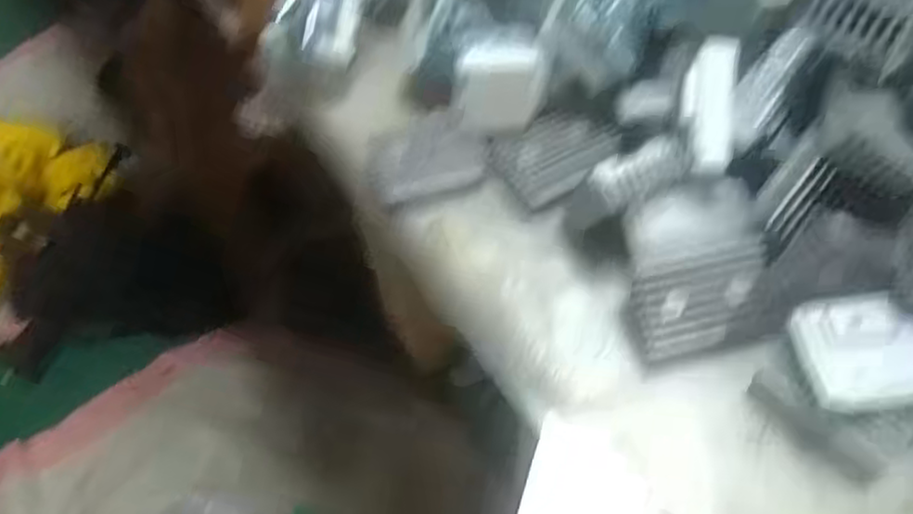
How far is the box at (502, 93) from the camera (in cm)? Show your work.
Opposite edges: (500, 39), (500, 134)
Physical span ≈ 3.7 cm
Span in pixels = 134 − 39 = 95 px
Focal length ≈ 720 px
Depth = focal length × physical span / span in pixels = 720 × 3.7 / 95 = 28.0 cm
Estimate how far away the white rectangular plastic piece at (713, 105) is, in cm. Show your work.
Opposite edges: (712, 35), (702, 175)
Physical span ≈ 4.8 cm
Span in pixels = √((712 − 702)² + (175 − 35)²) = 140 px
Depth = focal length × physical span / span in pixels = 720 × 4.8 / 140 = 24.7 cm
